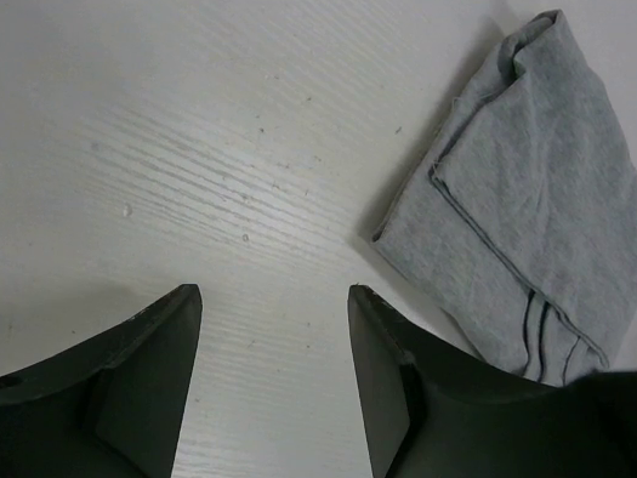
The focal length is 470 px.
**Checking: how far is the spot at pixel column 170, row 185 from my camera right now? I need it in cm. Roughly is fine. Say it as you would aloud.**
Eighteen centimetres.

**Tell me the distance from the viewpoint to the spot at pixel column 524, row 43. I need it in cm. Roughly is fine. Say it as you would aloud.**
Twenty-seven centimetres.

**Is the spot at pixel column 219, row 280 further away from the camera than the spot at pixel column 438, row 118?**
No.

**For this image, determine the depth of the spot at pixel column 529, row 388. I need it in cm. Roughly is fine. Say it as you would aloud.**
Seven centimetres.

